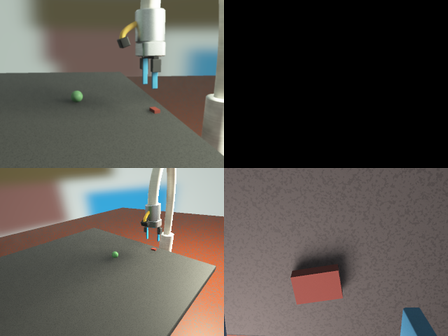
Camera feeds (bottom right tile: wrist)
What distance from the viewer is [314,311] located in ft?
0.65

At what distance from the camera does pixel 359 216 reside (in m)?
0.17

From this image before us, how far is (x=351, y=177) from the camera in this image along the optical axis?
16.8cm

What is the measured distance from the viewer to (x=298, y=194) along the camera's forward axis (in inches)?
6.71

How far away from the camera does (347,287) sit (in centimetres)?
19.1

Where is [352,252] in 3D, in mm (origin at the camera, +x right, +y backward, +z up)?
(9, -183, 0)

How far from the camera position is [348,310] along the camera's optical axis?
0.20 metres

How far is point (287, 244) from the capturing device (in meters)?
0.18

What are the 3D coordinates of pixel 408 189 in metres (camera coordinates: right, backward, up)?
(0.038, -0.171, 0.032)

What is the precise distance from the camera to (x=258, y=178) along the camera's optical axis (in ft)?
0.55

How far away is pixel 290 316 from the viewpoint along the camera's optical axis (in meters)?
0.20

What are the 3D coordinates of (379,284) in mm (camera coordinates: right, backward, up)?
(26, -190, -19)
